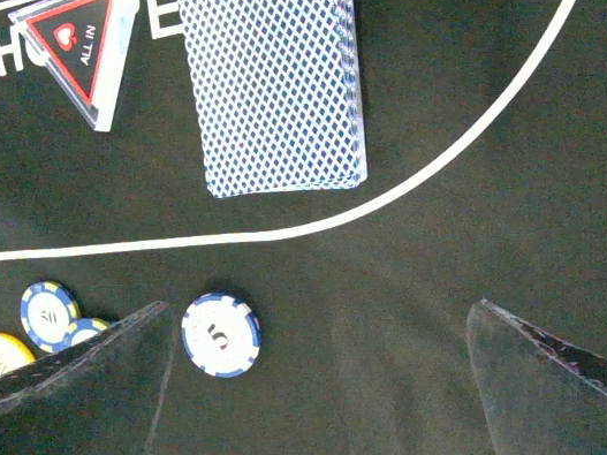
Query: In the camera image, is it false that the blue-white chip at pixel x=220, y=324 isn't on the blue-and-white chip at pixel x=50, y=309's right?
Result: yes
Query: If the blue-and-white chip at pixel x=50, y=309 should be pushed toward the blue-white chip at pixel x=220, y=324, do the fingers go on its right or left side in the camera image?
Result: left
